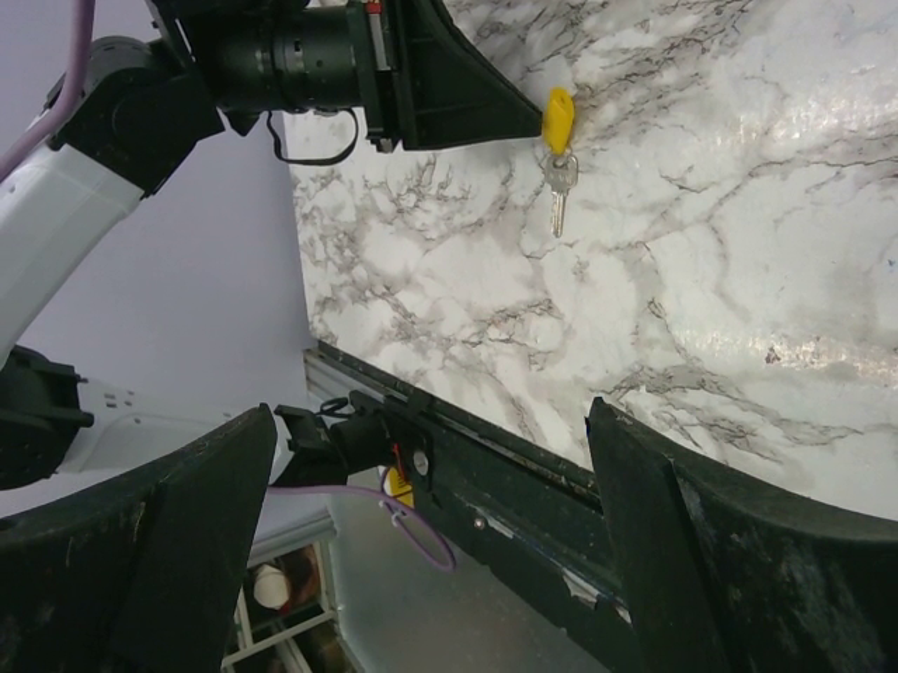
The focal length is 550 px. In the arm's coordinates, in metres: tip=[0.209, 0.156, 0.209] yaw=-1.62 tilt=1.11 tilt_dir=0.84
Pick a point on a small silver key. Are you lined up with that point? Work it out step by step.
Small silver key: pixel (563, 168)
Spot straight below the gripper: (801, 316)
Offset right in the image ≈ -0.155 m
Offset up in the image ≈ 0.069 m
Image right, in the arm's axes = (cos(yaw), sin(yaw)) = (cos(-1.62), sin(-1.62)) = (-0.049, -0.999)
Image up, in the arm's axes = (-sin(yaw), cos(yaw)) = (0.999, -0.049)
Move = offset right × image right + offset up × image up = -0.155 × (-0.049, -0.999) + 0.069 × (0.999, -0.049) = (0.077, 0.151) m
Target = tip + move = (0.209, 0.156) + (0.077, 0.151) = (0.286, 0.307) m
Length of the move = √(0.077² + 0.151²) = 0.169 m
Lined up (within 0.02 m)? 0.169 ≥ 0.02, so no
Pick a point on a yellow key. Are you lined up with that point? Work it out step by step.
Yellow key: pixel (559, 111)
Spot straight below the gripper: (801, 316)
Offset right in the image ≈ -0.144 m
Offset up in the image ≈ 0.102 m
Image right, in the arm's axes = (cos(yaw), sin(yaw)) = (cos(-1.62), sin(-1.62)) = (-0.049, -0.999)
Image up, in the arm's axes = (-sin(yaw), cos(yaw)) = (0.999, -0.049)
Move = offset right × image right + offset up × image up = -0.144 × (-0.049, -0.999) + 0.102 × (0.999, -0.049) = (0.109, 0.139) m
Target = tip + move = (0.209, 0.156) + (0.109, 0.139) = (0.318, 0.295) m
Length of the move = √(0.109² + 0.139²) = 0.177 m
Lined up (within 0.02 m)? 0.177 ≥ 0.02, so no
